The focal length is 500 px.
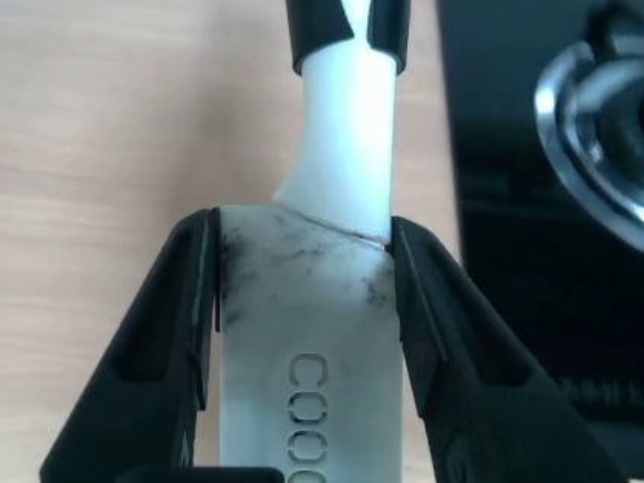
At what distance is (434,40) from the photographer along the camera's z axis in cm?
46.7

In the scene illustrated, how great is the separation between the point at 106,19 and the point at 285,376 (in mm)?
408

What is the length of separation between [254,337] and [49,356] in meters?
0.226

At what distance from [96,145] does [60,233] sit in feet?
0.247

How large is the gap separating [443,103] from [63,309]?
336mm

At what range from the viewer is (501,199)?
1.313 feet

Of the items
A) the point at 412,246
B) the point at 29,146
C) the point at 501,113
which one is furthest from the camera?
the point at 501,113

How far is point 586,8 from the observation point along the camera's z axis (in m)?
0.519

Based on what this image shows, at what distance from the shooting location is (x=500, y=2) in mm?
503

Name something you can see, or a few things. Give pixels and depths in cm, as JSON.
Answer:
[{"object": "knife", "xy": [312, 385], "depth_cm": 12.4}]

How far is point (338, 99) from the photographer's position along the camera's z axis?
0.423 feet

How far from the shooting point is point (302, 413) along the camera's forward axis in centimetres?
12.3

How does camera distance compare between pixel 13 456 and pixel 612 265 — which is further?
pixel 612 265

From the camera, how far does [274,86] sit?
415mm

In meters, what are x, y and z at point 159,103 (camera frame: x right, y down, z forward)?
(-0.130, -0.109, 0.386)

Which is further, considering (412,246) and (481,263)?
(481,263)

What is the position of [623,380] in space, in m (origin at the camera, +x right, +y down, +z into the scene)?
(0.197, 0.092, 0.354)

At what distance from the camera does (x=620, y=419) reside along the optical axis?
13.47 inches
